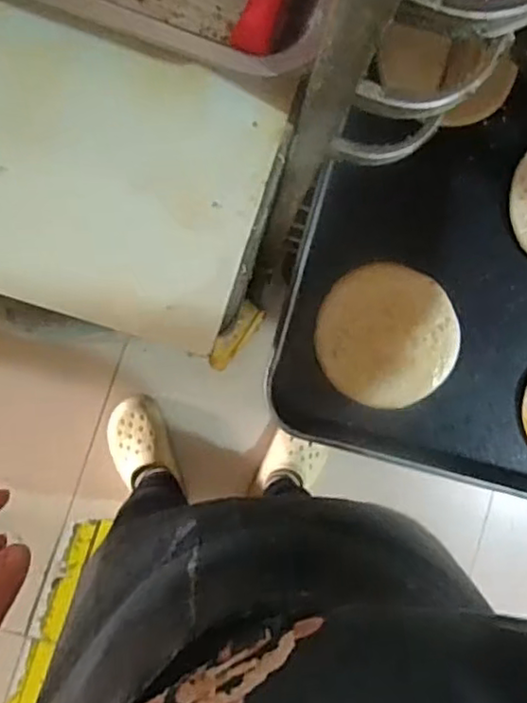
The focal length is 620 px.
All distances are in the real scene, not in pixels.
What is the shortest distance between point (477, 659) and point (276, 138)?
307 mm

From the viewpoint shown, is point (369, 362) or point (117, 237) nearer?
point (117, 237)

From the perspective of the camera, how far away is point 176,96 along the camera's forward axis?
390 millimetres

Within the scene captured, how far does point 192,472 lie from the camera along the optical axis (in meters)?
1.244

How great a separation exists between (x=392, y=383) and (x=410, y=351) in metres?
0.031

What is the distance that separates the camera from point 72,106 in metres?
0.392

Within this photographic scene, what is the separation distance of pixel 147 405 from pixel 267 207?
86.4cm

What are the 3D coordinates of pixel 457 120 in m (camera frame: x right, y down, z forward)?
(0.166, -0.199, 0.508)

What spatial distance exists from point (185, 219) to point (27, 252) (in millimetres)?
98

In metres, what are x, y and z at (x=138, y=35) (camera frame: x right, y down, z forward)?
(-0.068, -0.176, 0.337)

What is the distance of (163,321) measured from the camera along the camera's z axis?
15.43 inches

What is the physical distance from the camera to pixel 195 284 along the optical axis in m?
0.392

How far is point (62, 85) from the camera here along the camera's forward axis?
39.0 cm

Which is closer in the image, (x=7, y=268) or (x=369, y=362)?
(x=7, y=268)

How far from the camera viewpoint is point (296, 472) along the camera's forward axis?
3.867ft

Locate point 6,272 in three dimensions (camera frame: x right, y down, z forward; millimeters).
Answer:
(-154, -50, 384)

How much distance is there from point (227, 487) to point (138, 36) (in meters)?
1.004

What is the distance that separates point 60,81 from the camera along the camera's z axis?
389 millimetres

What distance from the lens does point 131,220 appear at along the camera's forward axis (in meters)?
0.399

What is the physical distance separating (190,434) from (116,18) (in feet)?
3.154
